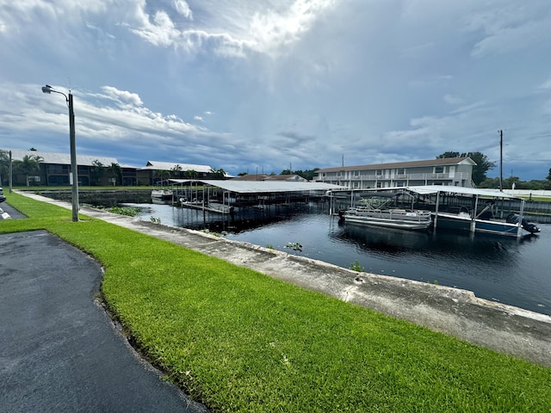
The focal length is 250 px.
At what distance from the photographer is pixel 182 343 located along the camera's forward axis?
10.7 ft

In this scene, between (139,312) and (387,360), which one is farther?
(139,312)

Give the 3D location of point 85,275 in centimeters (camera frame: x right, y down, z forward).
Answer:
(-437, 159, 574)

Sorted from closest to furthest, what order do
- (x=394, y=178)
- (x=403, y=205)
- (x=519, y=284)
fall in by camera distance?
(x=519, y=284) < (x=403, y=205) < (x=394, y=178)

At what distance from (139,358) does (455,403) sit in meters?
3.49

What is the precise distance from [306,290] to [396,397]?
2745mm

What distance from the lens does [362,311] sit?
166 inches

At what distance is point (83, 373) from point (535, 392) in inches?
193

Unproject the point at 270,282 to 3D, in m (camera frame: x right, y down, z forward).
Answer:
(-0.10, 1.66, 5.44)

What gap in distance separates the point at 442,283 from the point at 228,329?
9310mm

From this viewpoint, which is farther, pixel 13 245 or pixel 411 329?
pixel 13 245

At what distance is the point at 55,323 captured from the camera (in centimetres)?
385

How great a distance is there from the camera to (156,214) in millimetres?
25375

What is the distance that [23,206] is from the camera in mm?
18609

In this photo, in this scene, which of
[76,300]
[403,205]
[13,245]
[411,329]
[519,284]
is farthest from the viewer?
[403,205]

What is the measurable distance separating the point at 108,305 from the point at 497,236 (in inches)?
930

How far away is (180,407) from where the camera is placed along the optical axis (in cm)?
247

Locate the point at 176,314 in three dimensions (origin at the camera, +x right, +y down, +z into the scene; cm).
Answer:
(-156, 169, 391)

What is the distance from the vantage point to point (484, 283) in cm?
975

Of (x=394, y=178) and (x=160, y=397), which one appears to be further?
(x=394, y=178)

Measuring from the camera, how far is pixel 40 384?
2721 millimetres

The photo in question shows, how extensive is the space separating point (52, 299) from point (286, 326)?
4342 mm

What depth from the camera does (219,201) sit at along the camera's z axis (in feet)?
100
